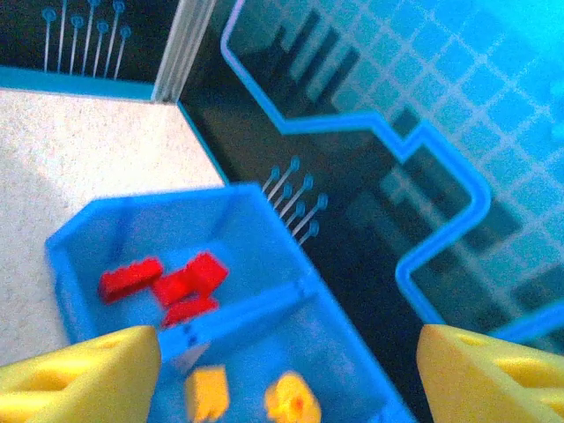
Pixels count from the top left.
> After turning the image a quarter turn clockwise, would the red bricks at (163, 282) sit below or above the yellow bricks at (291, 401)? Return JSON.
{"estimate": "above"}
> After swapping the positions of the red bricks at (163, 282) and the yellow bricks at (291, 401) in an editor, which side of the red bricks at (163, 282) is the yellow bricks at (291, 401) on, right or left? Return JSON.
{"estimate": "left"}
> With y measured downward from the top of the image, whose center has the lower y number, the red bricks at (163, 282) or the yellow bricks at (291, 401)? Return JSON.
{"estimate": "the red bricks"}
